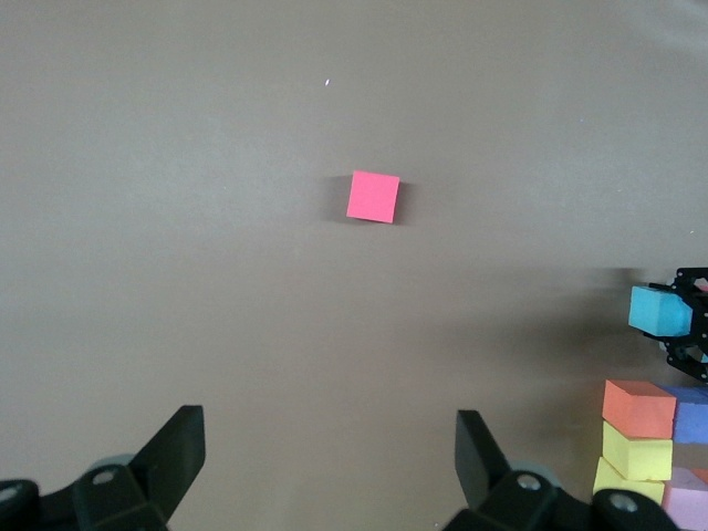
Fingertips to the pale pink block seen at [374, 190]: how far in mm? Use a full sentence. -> From the fingertips, the distance to the pale pink block seen at [374, 190] comes to 424 mm.
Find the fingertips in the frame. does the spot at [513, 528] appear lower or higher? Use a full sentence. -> In the frame, the spot at [513, 528] appears lower than the fingertips.
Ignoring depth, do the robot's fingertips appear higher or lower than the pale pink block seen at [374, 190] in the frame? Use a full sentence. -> The robot's fingertips are lower in the frame.
